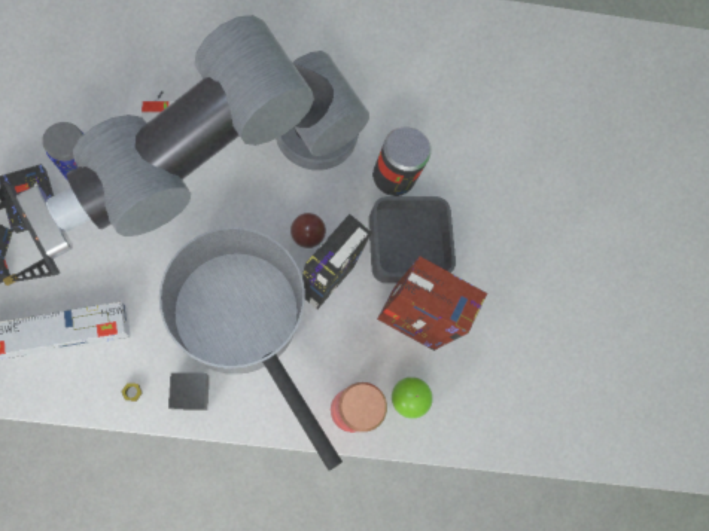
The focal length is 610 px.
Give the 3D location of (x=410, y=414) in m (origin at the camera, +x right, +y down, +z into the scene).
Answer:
(0.081, 0.218, 0.889)

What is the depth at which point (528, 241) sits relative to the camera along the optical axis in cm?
104.0

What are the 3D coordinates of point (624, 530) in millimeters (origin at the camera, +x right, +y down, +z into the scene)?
(735, 722, 1685)

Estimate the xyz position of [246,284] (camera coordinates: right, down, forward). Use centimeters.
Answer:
(-17.0, 3.0, 95.0)

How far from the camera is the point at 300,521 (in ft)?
5.164

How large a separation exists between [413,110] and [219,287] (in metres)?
0.458

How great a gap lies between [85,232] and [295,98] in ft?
1.405

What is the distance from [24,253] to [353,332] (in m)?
0.528

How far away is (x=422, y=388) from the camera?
0.893m

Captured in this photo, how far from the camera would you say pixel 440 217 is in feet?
3.367

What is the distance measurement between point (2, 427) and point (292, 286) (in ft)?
3.569

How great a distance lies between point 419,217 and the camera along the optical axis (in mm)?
1021

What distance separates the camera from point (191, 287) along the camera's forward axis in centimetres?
93.6

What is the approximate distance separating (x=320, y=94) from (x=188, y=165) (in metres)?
0.221

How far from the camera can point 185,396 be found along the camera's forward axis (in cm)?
84.7

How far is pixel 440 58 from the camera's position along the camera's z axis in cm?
111.4

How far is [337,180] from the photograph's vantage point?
1023mm
